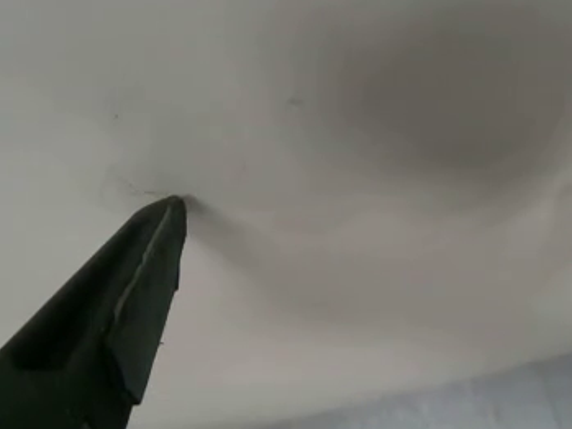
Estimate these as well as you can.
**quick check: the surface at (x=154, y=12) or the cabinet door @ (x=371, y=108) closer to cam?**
The surface at (x=154, y=12)

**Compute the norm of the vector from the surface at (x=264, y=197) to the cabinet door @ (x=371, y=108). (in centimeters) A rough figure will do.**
5 centimeters

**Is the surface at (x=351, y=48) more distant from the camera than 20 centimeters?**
Nope

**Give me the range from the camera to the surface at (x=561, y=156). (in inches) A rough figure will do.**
7 inches

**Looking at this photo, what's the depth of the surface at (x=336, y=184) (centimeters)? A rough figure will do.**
18 centimeters

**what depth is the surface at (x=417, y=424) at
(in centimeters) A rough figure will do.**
78 centimeters

